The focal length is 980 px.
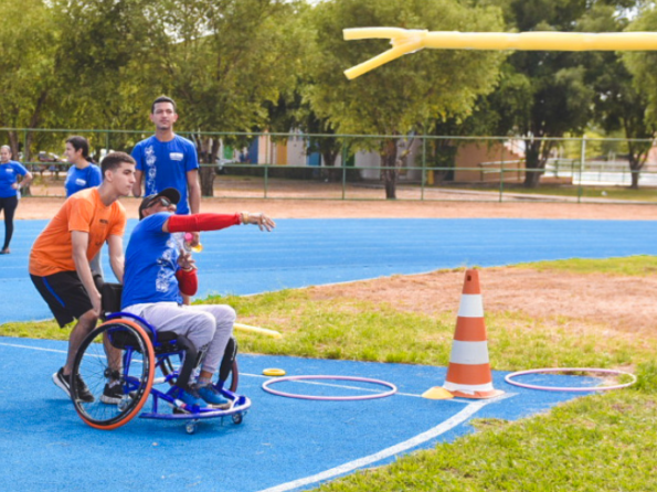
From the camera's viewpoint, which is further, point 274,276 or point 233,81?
point 233,81

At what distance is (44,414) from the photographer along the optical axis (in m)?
6.47

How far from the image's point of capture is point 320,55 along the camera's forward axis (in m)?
36.0

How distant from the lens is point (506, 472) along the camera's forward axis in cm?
502

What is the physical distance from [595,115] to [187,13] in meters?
28.2

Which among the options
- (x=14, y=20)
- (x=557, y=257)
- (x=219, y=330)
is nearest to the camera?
(x=219, y=330)

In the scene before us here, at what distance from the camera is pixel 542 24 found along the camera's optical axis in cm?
5013

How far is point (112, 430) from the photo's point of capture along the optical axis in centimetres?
606

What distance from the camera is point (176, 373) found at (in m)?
6.45

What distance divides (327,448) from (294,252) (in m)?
12.2

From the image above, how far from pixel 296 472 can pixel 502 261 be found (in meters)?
11.9

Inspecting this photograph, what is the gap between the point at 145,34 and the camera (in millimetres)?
33005

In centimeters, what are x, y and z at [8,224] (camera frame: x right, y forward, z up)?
(-523, 1641, 35)

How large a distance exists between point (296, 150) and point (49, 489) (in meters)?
54.3

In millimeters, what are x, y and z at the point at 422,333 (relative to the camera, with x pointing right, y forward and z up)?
(907, 9414, -848)

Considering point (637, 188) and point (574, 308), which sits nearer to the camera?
point (574, 308)

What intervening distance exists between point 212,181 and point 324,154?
17.9m

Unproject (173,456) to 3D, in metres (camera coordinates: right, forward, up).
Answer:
(-0.86, 5.54, -1.18)

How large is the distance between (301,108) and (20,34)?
1732 cm

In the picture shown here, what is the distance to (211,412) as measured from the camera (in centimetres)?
598

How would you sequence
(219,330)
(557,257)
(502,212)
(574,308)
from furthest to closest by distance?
1. (502,212)
2. (557,257)
3. (574,308)
4. (219,330)

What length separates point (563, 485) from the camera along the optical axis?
481 cm
